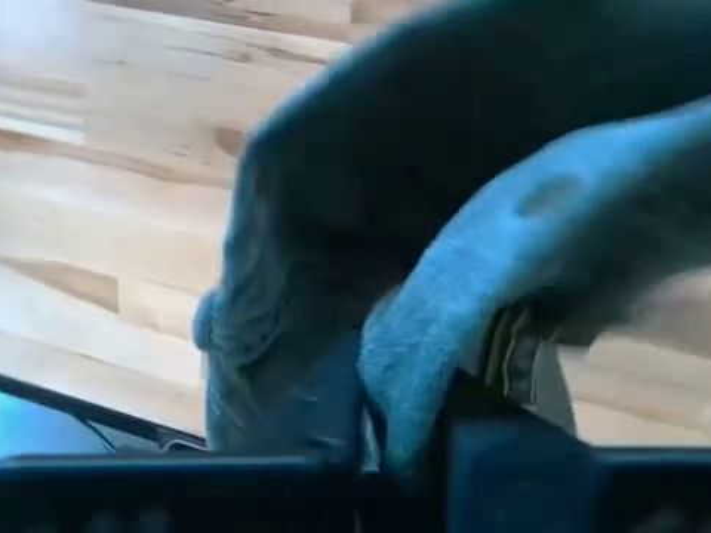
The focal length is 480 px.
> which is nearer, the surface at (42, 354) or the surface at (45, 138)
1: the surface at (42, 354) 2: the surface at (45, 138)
2
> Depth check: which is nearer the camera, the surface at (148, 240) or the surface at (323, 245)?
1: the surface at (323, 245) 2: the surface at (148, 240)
1
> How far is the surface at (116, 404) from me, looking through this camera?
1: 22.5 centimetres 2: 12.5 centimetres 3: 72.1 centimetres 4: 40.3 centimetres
4
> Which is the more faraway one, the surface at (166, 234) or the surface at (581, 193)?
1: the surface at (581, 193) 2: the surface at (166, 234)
2
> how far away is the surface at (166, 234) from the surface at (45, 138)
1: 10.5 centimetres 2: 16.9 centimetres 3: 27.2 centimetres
1
